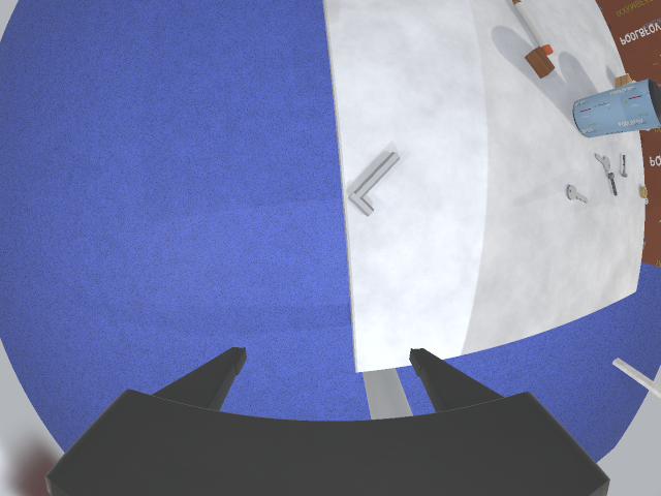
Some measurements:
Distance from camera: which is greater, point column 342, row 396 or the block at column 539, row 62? Point column 342, row 396
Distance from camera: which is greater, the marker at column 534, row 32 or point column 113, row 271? Point column 113, row 271
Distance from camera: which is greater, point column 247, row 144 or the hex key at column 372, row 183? Point column 247, row 144
